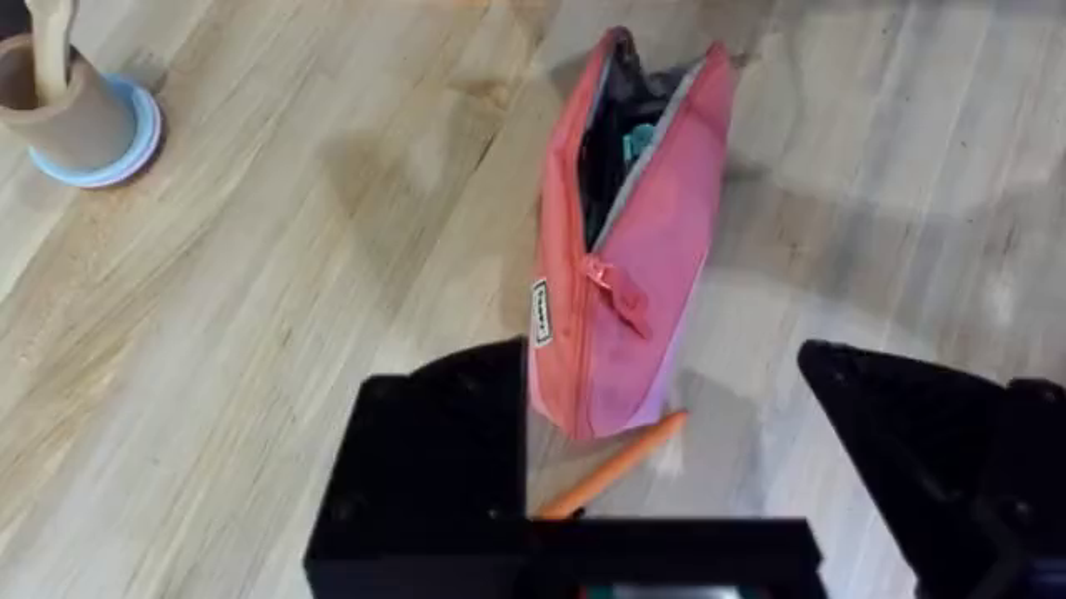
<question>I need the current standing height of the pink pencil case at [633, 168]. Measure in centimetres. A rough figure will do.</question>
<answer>About 9 cm</answer>
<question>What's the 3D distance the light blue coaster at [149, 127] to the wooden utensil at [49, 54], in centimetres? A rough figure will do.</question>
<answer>About 7 cm</answer>
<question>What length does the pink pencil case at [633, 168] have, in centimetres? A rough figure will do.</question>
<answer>About 22 cm</answer>
